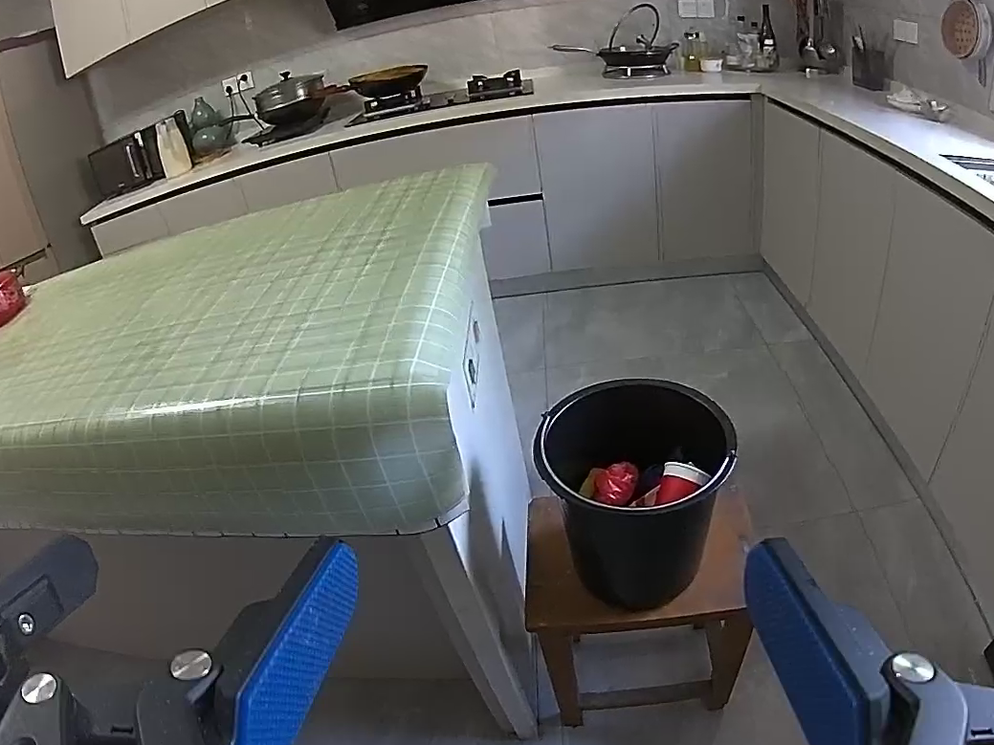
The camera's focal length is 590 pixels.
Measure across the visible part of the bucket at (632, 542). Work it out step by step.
Actual size ≈ 29.8 cm
Edge pixels: (608, 380), (688, 585)
Size in the image = √((688 − 608)² + (585 − 380)²) = 220 px
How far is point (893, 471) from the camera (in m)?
1.408
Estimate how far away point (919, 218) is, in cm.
112.6
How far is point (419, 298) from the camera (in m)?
0.621
